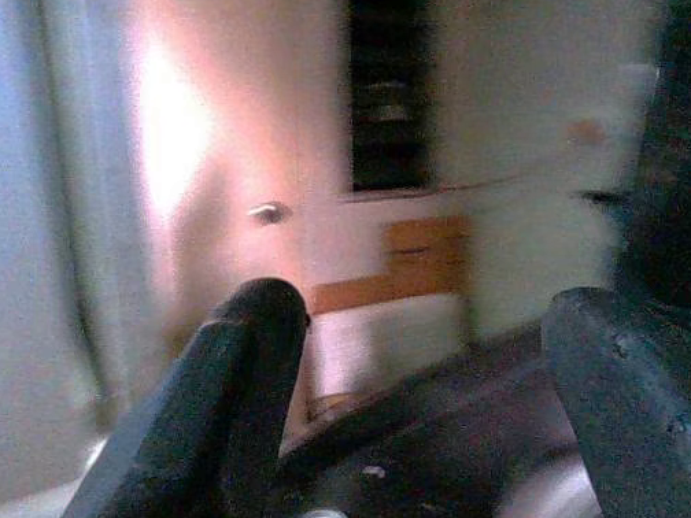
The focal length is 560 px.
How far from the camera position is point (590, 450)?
8.3 cm

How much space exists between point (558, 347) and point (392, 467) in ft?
1.098

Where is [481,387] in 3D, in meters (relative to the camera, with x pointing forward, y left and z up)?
(0.464, -0.115, -0.108)

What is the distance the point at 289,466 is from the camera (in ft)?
1.239

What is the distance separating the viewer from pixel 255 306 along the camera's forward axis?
8.3 centimetres

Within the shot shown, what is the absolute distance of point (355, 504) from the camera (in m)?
0.369

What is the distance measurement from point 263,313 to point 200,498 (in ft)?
0.097

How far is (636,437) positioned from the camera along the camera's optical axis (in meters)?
0.069

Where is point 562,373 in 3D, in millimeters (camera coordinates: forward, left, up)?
(92, -37, -19)

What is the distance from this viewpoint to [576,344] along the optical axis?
8.5 centimetres

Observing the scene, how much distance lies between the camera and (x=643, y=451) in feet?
0.220

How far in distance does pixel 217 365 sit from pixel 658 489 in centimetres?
5.6

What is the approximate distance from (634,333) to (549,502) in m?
0.444

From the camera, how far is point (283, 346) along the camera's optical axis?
88 mm

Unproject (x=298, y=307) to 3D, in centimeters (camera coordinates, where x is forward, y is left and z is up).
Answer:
(10.0, 0.8, -0.9)

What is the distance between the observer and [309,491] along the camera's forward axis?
367 millimetres

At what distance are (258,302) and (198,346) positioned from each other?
0.014 meters

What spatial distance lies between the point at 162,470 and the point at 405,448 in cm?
37.7
